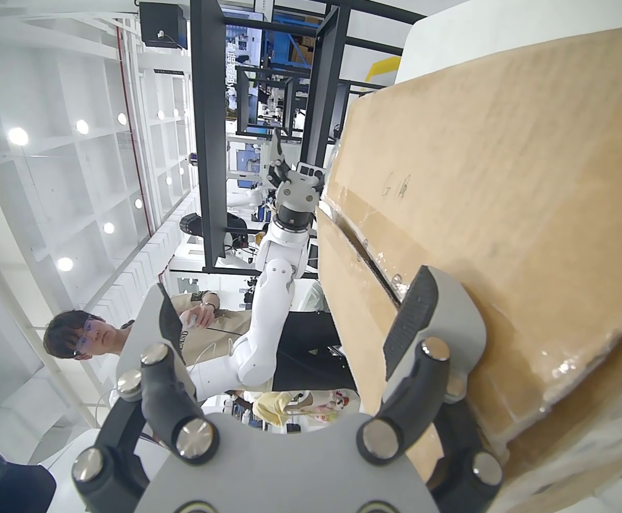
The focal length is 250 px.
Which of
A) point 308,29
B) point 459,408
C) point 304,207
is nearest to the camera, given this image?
point 459,408

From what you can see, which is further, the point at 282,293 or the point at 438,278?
the point at 282,293

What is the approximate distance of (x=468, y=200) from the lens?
4.08 inches

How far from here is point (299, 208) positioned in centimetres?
42.6

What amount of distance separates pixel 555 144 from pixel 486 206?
2.9 centimetres

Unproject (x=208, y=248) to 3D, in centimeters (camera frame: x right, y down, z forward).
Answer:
(-34.8, -2.2, 82.4)

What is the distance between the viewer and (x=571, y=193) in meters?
0.07

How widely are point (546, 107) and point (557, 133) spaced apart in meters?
0.01

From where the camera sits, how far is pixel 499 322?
8.3 cm

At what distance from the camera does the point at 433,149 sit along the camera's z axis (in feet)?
0.42

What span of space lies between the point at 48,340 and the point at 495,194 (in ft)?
4.52

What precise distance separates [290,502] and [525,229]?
0.10 meters

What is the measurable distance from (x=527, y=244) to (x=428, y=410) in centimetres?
6.0

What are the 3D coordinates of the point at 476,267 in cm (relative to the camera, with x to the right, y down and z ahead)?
(6.3, 0.4, 9.5)

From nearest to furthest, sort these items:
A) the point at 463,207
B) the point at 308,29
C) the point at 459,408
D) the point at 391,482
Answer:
the point at 391,482 → the point at 459,408 → the point at 463,207 → the point at 308,29

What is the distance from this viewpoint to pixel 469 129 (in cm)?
10.6

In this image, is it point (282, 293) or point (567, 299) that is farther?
point (282, 293)

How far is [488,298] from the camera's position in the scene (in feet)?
0.29

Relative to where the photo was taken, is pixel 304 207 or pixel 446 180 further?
pixel 304 207

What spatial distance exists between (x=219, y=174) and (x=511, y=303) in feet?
3.00

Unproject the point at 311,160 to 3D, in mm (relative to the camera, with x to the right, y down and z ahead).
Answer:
(-1, -317, 825)

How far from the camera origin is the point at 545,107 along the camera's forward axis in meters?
0.07

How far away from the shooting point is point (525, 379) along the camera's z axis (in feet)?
0.23
